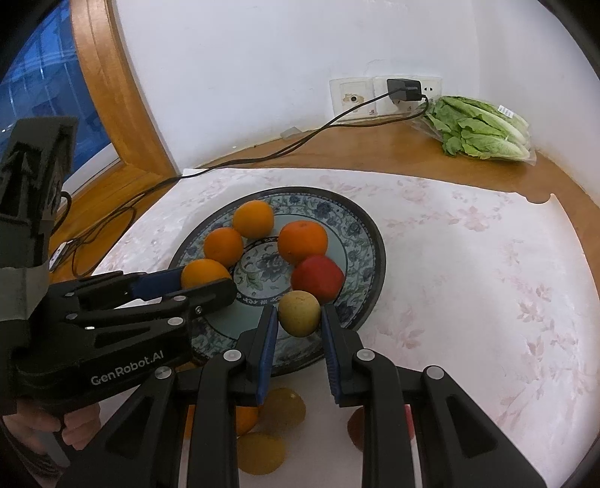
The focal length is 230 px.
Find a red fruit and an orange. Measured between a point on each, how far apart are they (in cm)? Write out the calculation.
Red fruit: at (317, 275), depth ≈ 13.3 cm
Orange: at (253, 219), depth ≈ 18.3 cm
Offset across the image ≈ 6.2 cm
Depth offset = 18.3 − 13.3 = 5.0 cm
Straight-line distance = √(offset across the image² + depth offset²) = √(6.2² + 5.0²) = 8.0 cm
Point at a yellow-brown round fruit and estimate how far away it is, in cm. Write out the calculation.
Position in the image: (299, 309)
Edge pixels: (299, 290), (299, 337)
Size in the image = 337 − 290 = 47 px
True size ≈ 2.4 cm
Depth = focal length × true size ÷ size in the image = 230 × 2.4 ÷ 47 = 11.7 cm
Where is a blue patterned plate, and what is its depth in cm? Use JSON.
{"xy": [261, 275], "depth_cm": 17.4}
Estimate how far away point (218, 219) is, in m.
0.218
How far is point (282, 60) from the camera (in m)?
0.298
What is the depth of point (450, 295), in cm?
13.2
